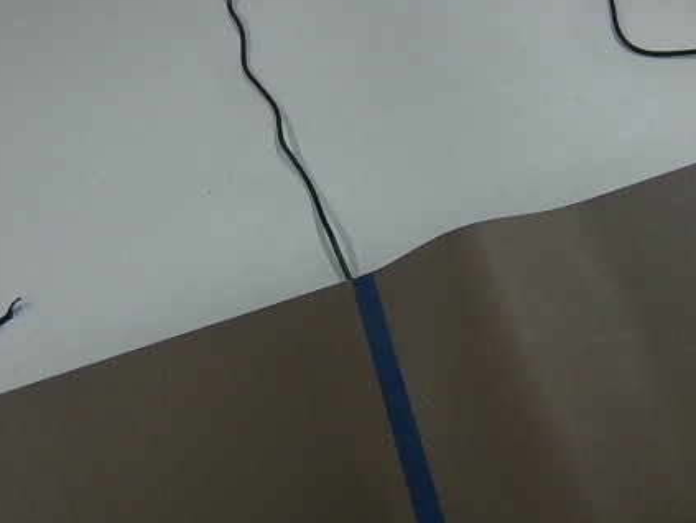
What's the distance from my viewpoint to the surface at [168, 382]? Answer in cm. Its depth is about 33.8 cm.
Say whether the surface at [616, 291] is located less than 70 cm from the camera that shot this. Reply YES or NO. YES
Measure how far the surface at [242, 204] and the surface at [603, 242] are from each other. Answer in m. The distance is about 0.269 m.
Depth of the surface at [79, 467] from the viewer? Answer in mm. It's about 328 mm away.
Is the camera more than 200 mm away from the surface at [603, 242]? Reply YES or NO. YES
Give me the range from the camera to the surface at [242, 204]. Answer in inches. It's 20.4 in away.
